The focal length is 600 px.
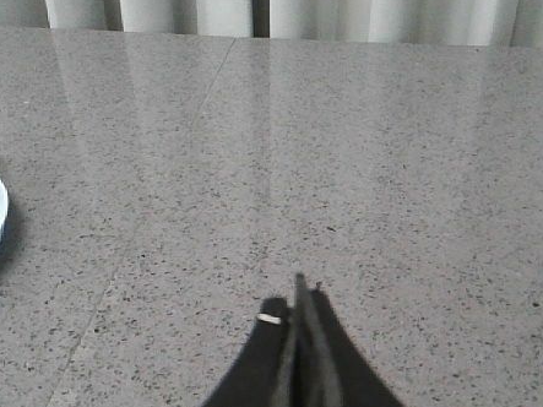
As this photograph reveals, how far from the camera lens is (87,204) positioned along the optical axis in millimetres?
415

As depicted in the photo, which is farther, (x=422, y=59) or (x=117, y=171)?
(x=422, y=59)

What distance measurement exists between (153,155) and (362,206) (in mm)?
169

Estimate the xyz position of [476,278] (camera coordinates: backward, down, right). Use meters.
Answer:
(-0.350, 0.043, 0.119)

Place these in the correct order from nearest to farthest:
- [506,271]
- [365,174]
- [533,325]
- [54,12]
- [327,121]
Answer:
1. [533,325]
2. [506,271]
3. [365,174]
4. [327,121]
5. [54,12]

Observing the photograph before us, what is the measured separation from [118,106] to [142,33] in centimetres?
19.9

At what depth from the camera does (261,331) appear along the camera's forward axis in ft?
0.321

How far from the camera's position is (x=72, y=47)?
0.667 metres

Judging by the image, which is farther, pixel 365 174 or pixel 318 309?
pixel 365 174

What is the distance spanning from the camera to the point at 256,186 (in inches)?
17.04

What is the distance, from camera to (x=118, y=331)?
31.9 cm

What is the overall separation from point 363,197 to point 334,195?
2.1cm

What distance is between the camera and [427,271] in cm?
35.6

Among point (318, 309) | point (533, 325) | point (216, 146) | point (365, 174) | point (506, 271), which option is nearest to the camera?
point (318, 309)

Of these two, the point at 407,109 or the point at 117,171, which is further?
the point at 407,109

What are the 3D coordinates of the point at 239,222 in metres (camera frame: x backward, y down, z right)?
(-0.397, 0.012, -0.021)

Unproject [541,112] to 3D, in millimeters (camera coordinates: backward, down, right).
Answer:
(-531, -81, 240)

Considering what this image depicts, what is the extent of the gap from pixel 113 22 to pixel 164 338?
1.724 feet

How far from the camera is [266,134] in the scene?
498 mm

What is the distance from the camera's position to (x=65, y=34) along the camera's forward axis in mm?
698

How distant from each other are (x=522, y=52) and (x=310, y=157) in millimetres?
336

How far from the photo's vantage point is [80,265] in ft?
1.192

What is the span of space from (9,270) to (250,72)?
1.076 ft
